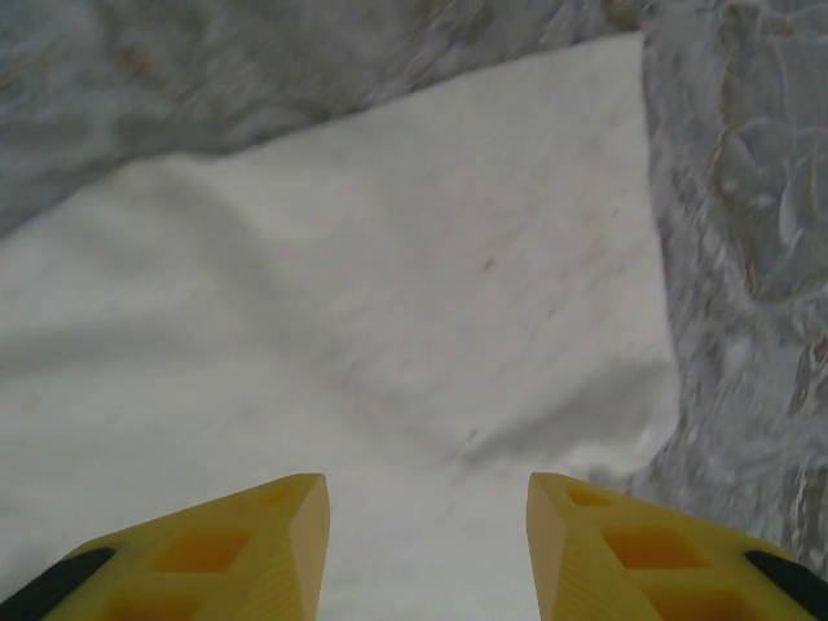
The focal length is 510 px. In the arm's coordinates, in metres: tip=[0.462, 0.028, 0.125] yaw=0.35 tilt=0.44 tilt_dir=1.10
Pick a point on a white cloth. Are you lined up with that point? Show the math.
White cloth: pixel (401, 300)
Going straight down, the gripper lands at: (336, 365)
Offset right in the image ≈ 0.026 m
Offset up in the image ≈ 0.024 m
Image right, in the arm's axes = (cos(yaw), sin(yaw)) = (cos(0.35), sin(0.35)) = (0.939, 0.343)
Image up, in the arm's axes = (-sin(yaw), cos(yaw)) = (-0.343, 0.939)
Move = offset right × image right + offset up × image up = 0.026 × (0.939, 0.343) + 0.024 × (-0.343, 0.939) = (0.016, 0.031) m
Target = tip + move = (0.462, 0.028) + (0.016, 0.031) = (0.478, 0.059) m
Distance to move = √(0.016² + 0.031²) = 0.035 m
Lined up (within 0.02 m)? 0.035 ≥ 0.02, so no
